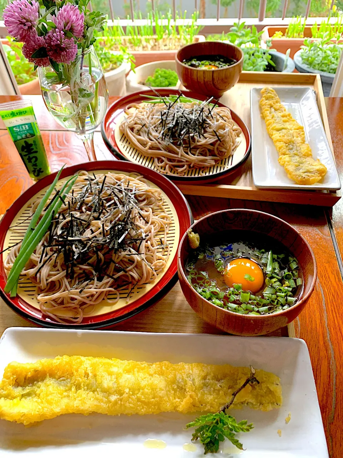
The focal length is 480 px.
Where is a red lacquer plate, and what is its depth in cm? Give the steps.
Pixel: (140, 159)
Opposite edges: (102, 123), (245, 159)
Size in the image = sqrt((245 - 102)**2 + (159 - 123)**2) = 147 px
Physical size ~ 22.2 cm
Distance = focal length * physical size / size in the image = 480 * 22.2 / 147 = 72.5 cm
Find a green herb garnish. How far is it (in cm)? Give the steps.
Pixel: (221, 424)
Opposite edges: (204, 447), (258, 381)
Size in the image = sqrt((258 - 204)**2 + (447 - 381)**2) = 85 px
Physical size ~ 7.9 cm
Distance = focal length * physical size / size in the image = 480 * 7.9 / 85 = 44.6 cm
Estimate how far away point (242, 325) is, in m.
0.469
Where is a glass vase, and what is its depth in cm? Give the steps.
Pixel: (76, 96)
Opposite edges: (79, 50), (90, 160)
Size in the image = sqrt((90 - 79)**2 + (160 - 50)**2) = 111 px
Physical size ~ 14.3 cm
Distance = focal length * physical size / size in the image = 480 * 14.3 / 111 = 61.8 cm
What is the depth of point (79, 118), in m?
0.638
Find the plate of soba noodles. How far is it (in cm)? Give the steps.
Pixel: (177, 135)
Opposite edges: (104, 120), (249, 149)
Size in the image = sqrt((249 - 104)**2 + (149 - 120)**2) = 148 px
Physical size ~ 22.5 cm
Distance = focal length * physical size / size in the image = 480 * 22.5 / 148 = 73.0 cm
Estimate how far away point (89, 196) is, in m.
0.611
